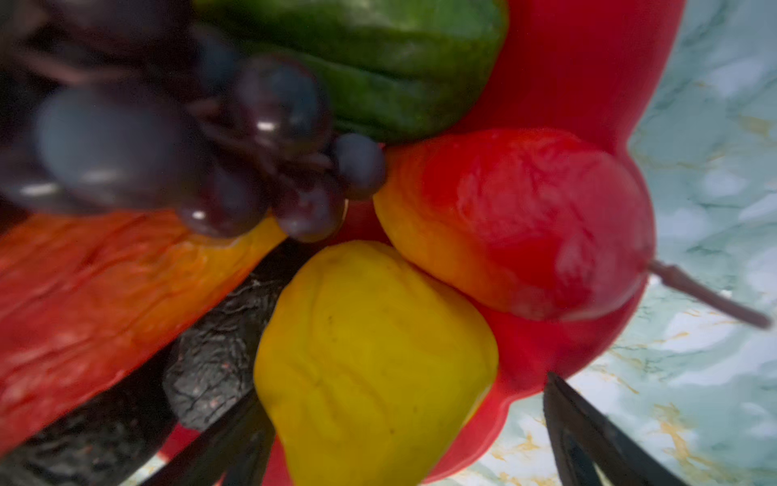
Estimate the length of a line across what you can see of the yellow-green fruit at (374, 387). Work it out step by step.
Physical span: about 6.1 cm
Opposite edges: (273, 315), (451, 442)
Span in pixels = sqrt((451 - 273)^2 + (442 - 315)^2) = 219 px
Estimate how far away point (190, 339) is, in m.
0.097
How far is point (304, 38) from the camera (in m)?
0.065
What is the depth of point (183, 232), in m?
0.064
